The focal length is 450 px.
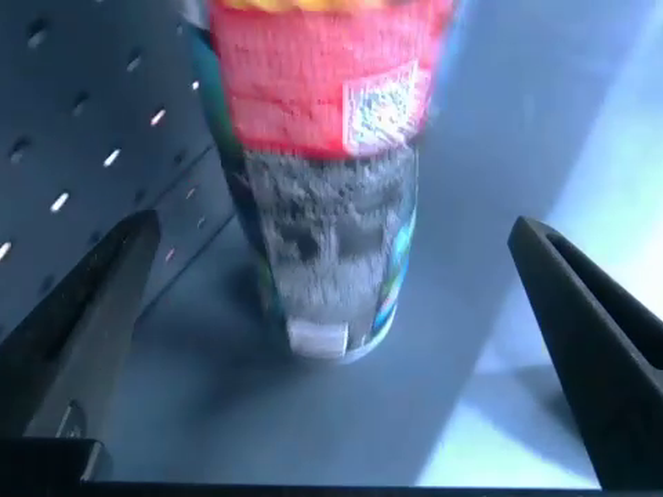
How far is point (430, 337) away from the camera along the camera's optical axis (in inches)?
8.56

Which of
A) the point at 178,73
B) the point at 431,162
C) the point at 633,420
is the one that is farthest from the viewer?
the point at 431,162

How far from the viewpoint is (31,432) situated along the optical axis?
0.06 metres

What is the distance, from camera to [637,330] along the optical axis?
91 mm

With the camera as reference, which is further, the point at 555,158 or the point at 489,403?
the point at 555,158

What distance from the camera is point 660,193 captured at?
0.906 feet

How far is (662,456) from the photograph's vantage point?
2.99 inches

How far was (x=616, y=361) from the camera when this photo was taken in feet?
0.28

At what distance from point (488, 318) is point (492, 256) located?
0.120ft

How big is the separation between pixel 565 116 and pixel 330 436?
254 mm

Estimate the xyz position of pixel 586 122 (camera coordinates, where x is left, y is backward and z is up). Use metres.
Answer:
(-0.165, -0.307, 0.082)

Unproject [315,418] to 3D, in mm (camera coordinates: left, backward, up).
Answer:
(7, -194, -74)

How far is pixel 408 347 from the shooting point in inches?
8.44

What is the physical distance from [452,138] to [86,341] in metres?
0.26

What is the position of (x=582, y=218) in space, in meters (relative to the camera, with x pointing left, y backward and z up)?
(-0.139, -0.262, 0.016)

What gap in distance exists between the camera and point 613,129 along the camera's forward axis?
0.998 ft

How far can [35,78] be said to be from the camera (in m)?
0.13

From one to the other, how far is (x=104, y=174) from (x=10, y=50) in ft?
0.17

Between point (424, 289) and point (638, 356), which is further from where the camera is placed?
point (424, 289)

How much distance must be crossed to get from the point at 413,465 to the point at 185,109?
0.17 m

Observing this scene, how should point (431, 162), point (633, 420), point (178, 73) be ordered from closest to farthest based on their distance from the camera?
point (633, 420), point (178, 73), point (431, 162)

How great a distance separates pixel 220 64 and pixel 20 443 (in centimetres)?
8.7
